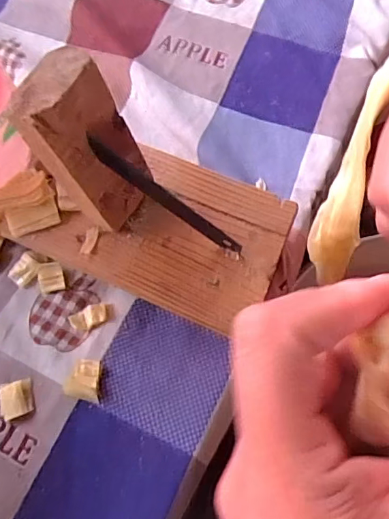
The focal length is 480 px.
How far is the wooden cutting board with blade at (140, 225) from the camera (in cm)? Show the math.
Edge pixels: (8, 108), (266, 295)
Physical size ≈ 16.7 cm
Apparent size = √((266 − 8)² + (295 − 108)²) = 319 px
Distance = focal length × physical size / apparent size = 480 × 16.7 / 319 = 25.1 cm
